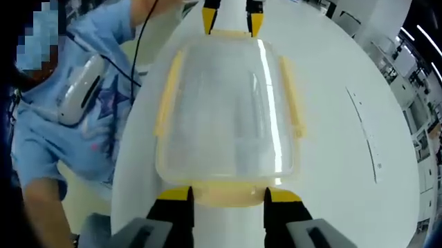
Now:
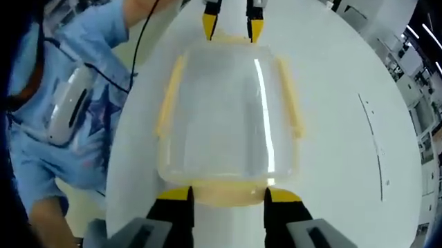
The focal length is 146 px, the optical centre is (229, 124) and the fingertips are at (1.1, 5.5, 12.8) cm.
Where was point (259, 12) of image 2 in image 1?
[258, 6]
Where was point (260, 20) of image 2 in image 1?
[260, 13]
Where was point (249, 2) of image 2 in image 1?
out of view
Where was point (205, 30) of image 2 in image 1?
[204, 24]
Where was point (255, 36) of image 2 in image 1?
[255, 30]
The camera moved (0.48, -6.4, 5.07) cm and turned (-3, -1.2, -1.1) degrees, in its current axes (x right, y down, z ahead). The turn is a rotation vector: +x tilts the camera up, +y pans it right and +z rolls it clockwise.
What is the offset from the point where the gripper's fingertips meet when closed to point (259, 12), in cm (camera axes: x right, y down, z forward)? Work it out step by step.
Match in image 1: (258, 6)
Lens distortion: too large to triangulate
Depth by eye ≈ 17.1 cm
Right of the camera ≈ 4.5 cm
Down from the camera ≈ -17.4 cm
From the fingertips = (right, down, depth) − fingertips = (4.5, -17.4, 17.1) − (1.1, 5.5, 12.8) = (3.4, -22.9, 4.3) cm
Between the fingers? no
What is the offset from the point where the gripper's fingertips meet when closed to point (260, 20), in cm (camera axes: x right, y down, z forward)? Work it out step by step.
Match in image 1: (260, 13)
Lens distortion: too large to triangulate
Depth by eye ≈ 17.8 cm
Right of the camera ≈ 4.7 cm
Down from the camera ≈ -16.1 cm
From the fingertips = (right, down, depth) − fingertips = (4.7, -16.1, 17.8) − (1.1, 5.5, 12.8) = (3.6, -21.6, 5.0) cm
Between the fingers? no
